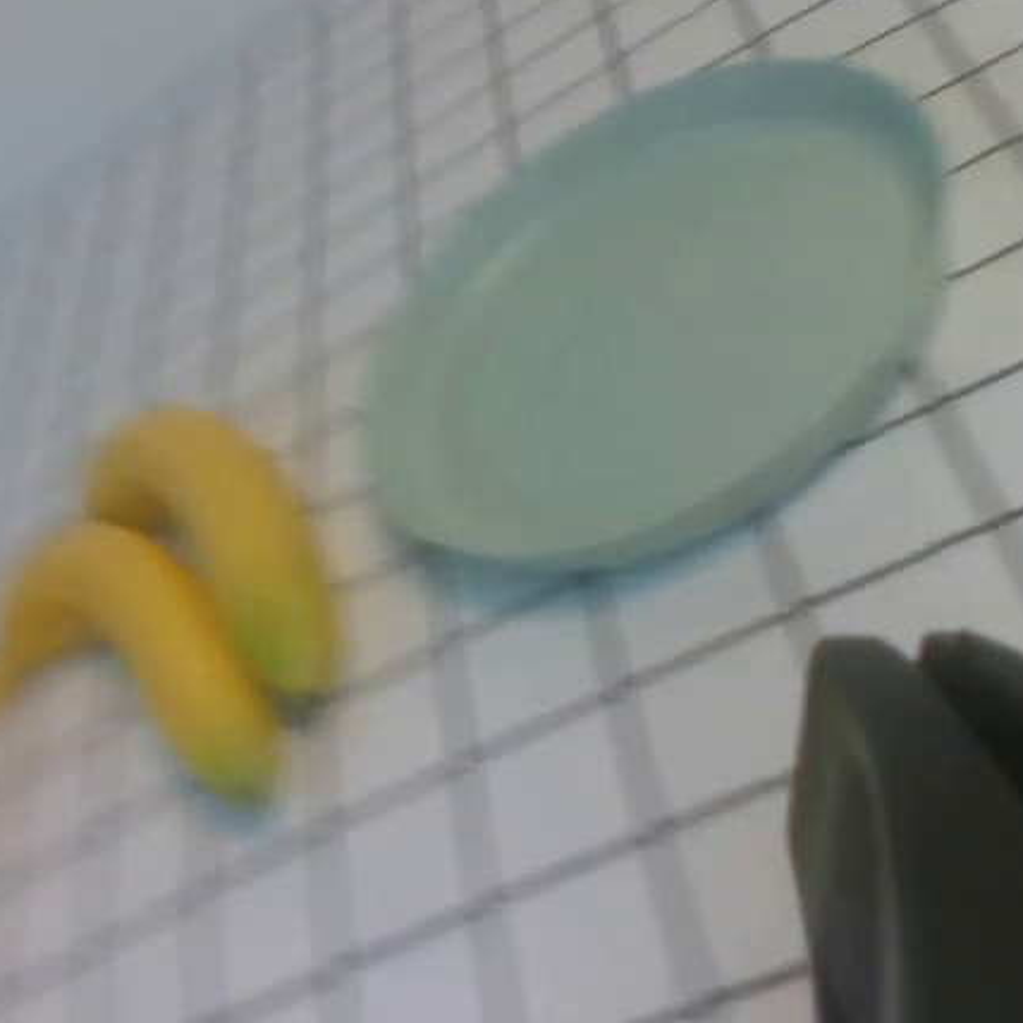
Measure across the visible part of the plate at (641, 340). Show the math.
Physical size ≈ 17.9 cm
Edge pixels: (374, 483), (942, 168)
Size in pixels = √((942 − 374)² + (483 − 168)²) = 649 px
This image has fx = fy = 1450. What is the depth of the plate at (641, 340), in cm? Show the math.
Distance = focal length × physical size / size in pixels = 1450 × 17.9 / 649 = 40.0 cm
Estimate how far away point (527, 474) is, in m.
0.419
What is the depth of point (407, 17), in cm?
72.0
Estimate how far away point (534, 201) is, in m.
0.489
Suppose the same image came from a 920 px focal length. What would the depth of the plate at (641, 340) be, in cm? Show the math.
Distance = focal length × physical size / size in pixels = 920 × 17.9 / 649 = 25.4 cm
